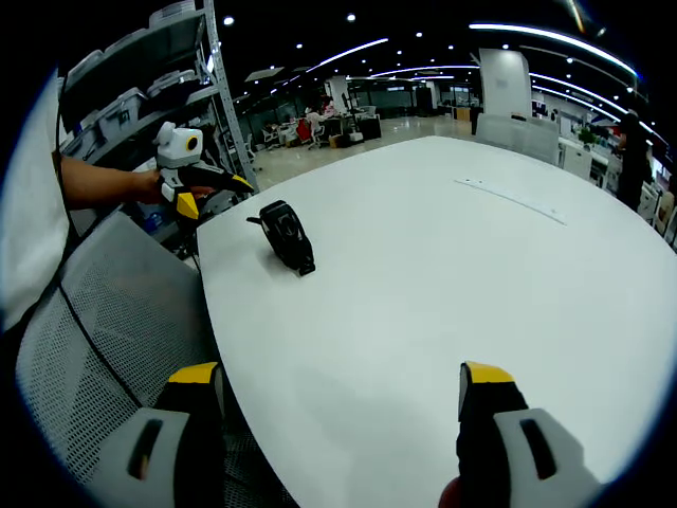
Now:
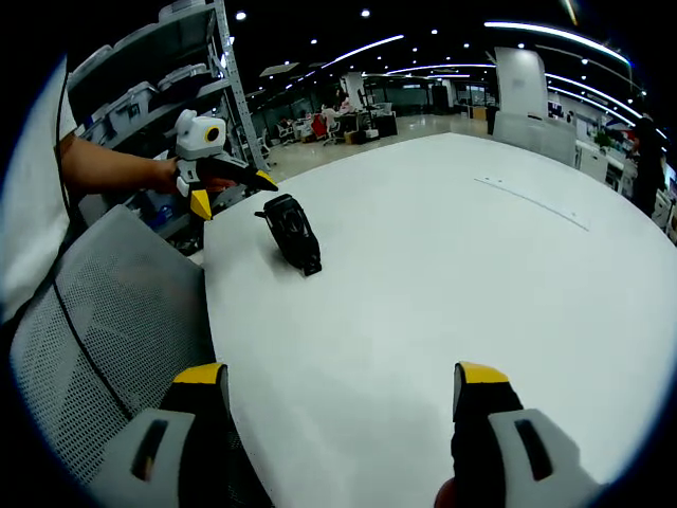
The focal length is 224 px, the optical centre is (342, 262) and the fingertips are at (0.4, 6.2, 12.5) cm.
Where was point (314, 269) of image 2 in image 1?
[309, 269]
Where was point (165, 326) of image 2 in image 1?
[167, 328]
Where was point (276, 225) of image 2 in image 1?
[272, 230]
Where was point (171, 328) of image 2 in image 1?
[173, 330]
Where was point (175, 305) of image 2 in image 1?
[175, 308]
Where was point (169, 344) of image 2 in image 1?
[173, 345]
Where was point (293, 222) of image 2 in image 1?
[288, 227]
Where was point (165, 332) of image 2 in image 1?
[167, 334]
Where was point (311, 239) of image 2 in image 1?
[304, 242]
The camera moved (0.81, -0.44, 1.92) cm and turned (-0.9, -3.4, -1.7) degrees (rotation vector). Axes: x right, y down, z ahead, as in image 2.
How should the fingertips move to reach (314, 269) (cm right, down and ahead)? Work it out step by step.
Match in image 1: (309, 269)
Lens distortion: small
With the camera's turn undone = (309, 269) rotated by (0.9, 3.4, 1.7) degrees = (322, 265)
Disparity in x = 322 - 314 = 8 px, too small to triangulate
Estimated depth ~ 27.6 cm
Right of the camera = (x - centre x) * depth / focal length = (314 - 342) * 27.6 / 224 = -3.5 cm
Down from the camera = (y - centre y) * depth / focal length = (269 - 262) * 27.6 / 224 = 0.9 cm
From the fingertips = (right, down, depth) - fingertips = (-3.5, 0.9, 27.6) - (0.4, 6.2, 12.5) = (-3.9, -5.3, 15.1) cm
Between the fingers? no
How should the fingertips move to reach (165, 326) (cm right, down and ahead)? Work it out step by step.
Match in image 1: (167, 328)
Lens distortion: too large to triangulate
Estimated depth ~ 18.8 cm
Right of the camera ~ -20.1 cm
Down from the camera ~ 7.3 cm
From the fingertips = (right, down, depth) - fingertips = (-20.1, 7.3, 18.8) - (0.4, 6.2, 12.5) = (-20.5, 1.1, 6.3) cm
Between the fingers? no
